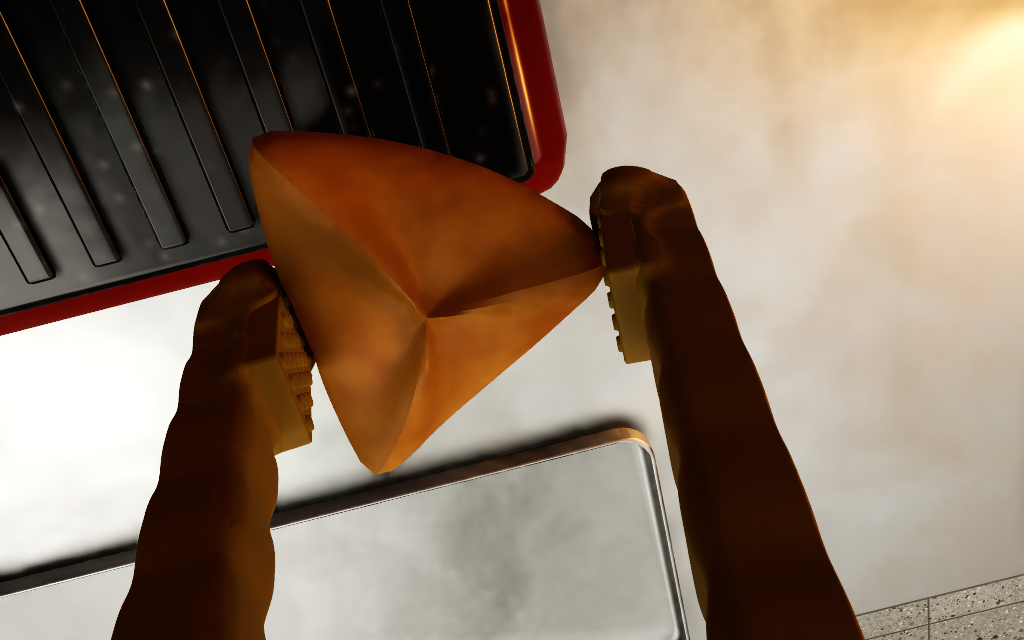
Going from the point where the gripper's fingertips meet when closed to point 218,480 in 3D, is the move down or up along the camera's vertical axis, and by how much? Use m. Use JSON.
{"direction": "down", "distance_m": 0.030}

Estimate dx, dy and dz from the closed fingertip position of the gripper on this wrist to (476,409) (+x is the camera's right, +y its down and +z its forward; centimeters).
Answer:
(-0.1, 4.3, 14.8)

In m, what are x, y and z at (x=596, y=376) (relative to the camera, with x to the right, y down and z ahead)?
(0.031, 0.021, 0.319)

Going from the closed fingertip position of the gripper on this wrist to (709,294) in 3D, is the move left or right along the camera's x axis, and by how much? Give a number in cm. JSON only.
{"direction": "right", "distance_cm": 4.1}

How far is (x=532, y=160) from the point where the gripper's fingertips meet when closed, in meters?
0.065

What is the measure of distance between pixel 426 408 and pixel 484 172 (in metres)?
0.047

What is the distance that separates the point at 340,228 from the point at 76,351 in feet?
0.631

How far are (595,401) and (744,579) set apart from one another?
0.248 metres

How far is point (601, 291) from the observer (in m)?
0.304

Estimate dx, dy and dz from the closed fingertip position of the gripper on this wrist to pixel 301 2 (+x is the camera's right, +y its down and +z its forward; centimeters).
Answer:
(-3.6, -6.4, 2.6)

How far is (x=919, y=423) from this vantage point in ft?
1.127

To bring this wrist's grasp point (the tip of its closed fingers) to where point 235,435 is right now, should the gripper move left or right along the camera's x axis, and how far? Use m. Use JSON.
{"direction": "left", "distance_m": 0.026}

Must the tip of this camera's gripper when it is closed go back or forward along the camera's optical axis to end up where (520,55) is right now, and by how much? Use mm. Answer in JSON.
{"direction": "forward", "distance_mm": 48}

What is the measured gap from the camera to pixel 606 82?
0.890 feet

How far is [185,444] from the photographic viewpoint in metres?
0.120

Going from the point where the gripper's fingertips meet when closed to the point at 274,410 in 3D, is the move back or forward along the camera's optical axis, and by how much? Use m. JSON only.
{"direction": "back", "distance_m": 0.032}

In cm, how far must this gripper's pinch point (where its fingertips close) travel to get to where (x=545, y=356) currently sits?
14.4

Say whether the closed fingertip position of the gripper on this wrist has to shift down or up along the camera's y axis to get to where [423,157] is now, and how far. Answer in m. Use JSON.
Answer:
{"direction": "up", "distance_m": 0.021}

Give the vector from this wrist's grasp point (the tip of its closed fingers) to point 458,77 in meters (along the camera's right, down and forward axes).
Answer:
(-0.001, -0.051, 0.039)

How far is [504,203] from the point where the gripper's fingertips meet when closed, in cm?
2.2
